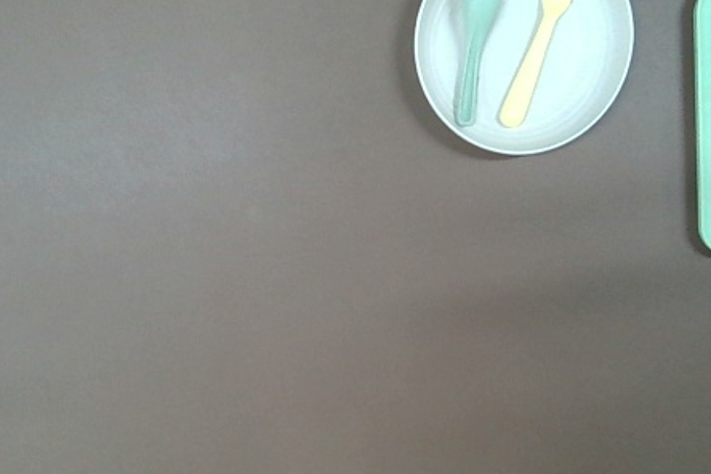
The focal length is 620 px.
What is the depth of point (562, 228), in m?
0.616
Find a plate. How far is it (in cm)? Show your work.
Pixel: (583, 76)
Edge pixels: (415, 39), (633, 39)
Size in pixels = 633 - 415 = 218 px
Real size ≈ 20.3 cm
Depth = focal length × real size / size in pixels = 620 × 20.3 / 218 = 57.7 cm
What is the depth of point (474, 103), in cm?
59.0
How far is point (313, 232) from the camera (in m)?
0.618
